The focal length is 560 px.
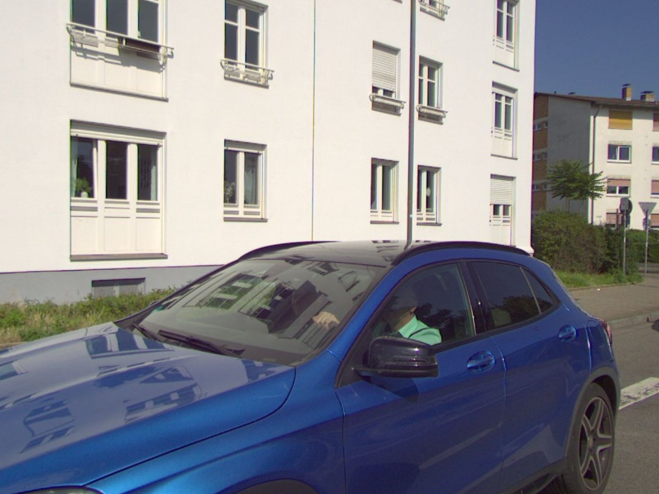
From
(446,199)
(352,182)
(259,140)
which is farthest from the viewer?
(446,199)

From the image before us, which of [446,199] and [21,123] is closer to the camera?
[21,123]

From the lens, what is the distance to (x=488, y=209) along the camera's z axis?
1802cm

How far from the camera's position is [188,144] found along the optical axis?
10.4 m

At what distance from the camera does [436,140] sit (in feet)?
52.6

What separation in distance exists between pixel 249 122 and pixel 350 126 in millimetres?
3036

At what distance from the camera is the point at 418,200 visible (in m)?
15.5

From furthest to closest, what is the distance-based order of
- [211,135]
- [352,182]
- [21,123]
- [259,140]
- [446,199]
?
[446,199], [352,182], [259,140], [211,135], [21,123]

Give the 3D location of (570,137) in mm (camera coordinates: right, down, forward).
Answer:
(21361, -9407, 53821)

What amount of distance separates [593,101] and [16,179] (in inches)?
2050

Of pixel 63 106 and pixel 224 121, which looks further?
pixel 224 121

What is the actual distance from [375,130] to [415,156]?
1675 millimetres

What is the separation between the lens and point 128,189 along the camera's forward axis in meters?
11.9

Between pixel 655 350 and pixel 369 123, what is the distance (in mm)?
7757

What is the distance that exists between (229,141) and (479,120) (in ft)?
29.8

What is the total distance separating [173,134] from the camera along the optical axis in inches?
401

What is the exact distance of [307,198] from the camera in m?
12.7

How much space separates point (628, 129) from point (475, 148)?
136 feet

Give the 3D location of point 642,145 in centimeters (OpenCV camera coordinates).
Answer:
(2691, -855, 5305)

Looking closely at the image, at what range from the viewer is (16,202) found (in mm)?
8237

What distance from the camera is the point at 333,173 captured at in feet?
43.4

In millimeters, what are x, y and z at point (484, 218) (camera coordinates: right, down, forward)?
(4649, -836, 17918)

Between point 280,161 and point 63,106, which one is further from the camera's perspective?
point 280,161
